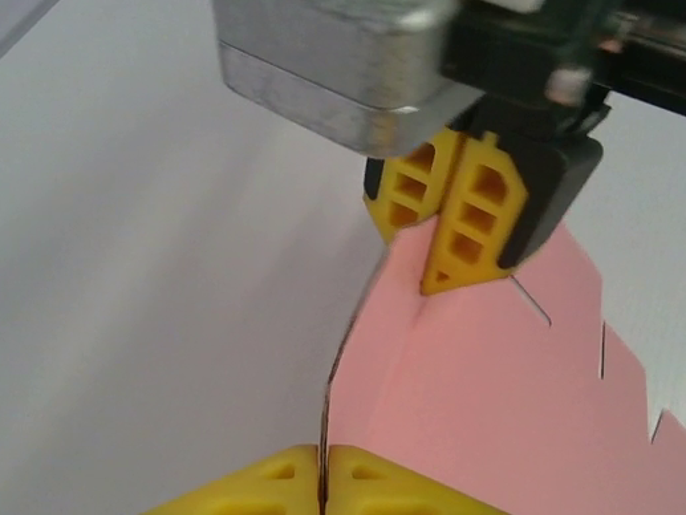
Taking depth into account, what's the distance between the spot at pixel (x=27, y=258) and the spot at pixel (x=462, y=509)? No need to be exact.
16 inches
whether the spot at pixel (x=459, y=67) is farther from the viewer than the spot at pixel (x=678, y=256)
no
what is distance of the spot at pixel (x=106, y=163) to the camera
No need to be exact.
17 inches
At what distance from the camera does the spot at pixel (x=105, y=23) appear? No need to be exact.
21 inches
If I'm looking through this camera, how far away is the spot at pixel (x=134, y=447)? No need to be exact.
12 inches
Is it the spot at pixel (x=462, y=509) or the spot at pixel (x=27, y=258) that's closer to the camera?
the spot at pixel (x=462, y=509)
how far away is the spot at pixel (x=678, y=256) from the spot at pixel (x=459, y=67)
No need to be exact.
14 inches
